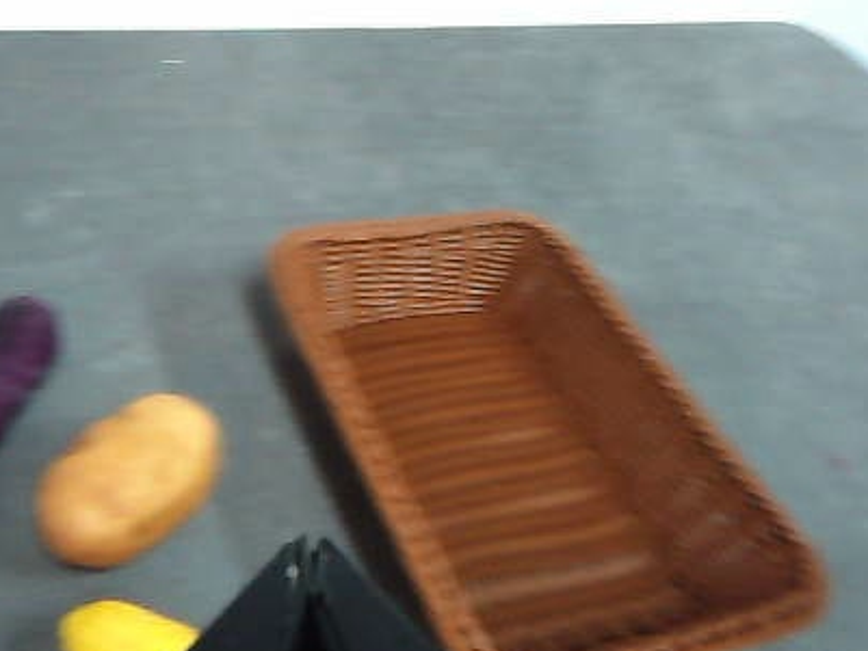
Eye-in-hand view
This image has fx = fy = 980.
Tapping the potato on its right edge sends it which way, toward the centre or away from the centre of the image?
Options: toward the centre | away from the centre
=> away from the centre
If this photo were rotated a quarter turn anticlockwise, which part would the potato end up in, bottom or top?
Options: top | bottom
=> bottom
